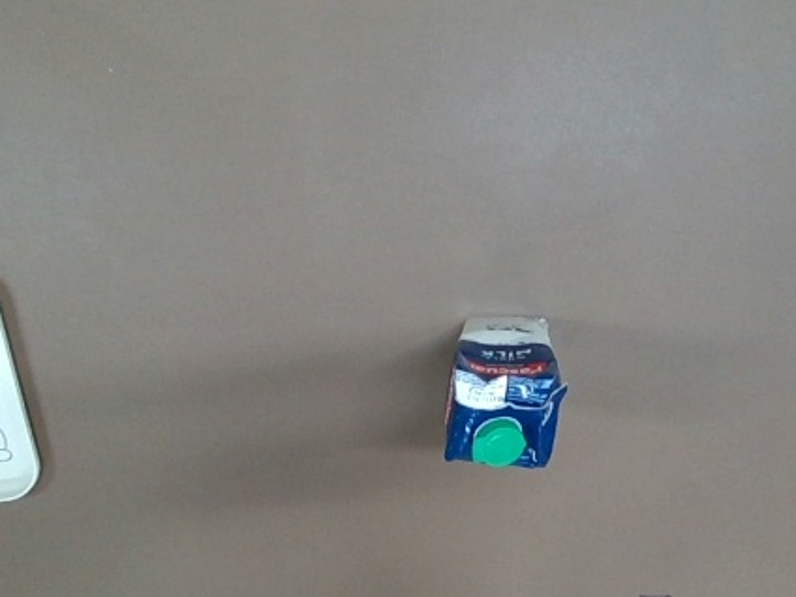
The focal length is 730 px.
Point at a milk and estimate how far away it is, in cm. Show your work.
Position in the image: (505, 400)
Endpoints: (449, 383), (562, 398)
Size in the image = √((562 − 449)² + (398 − 383)²) = 114 px
Real size ≈ 7.4 cm
Distance = focal length × real size / size in the image = 730 × 7.4 / 114 = 47.4 cm
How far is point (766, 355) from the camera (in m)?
0.65
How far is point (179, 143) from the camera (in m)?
0.63
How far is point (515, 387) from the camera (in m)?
0.46
